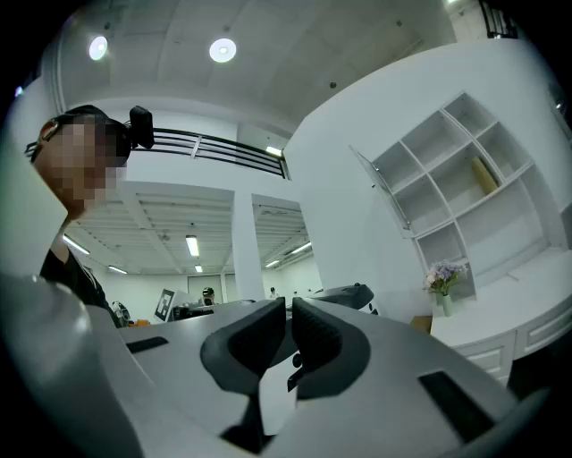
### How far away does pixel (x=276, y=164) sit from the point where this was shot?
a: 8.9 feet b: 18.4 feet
a

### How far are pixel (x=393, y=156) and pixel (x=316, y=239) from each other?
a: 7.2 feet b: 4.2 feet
b

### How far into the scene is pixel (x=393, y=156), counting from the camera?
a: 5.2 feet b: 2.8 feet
b

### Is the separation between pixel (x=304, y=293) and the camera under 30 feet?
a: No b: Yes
b

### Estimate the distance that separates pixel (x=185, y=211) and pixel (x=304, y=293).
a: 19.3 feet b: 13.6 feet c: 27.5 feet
a

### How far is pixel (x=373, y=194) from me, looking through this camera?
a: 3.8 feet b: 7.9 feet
a

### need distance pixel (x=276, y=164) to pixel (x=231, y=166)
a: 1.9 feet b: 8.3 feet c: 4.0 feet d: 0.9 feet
c

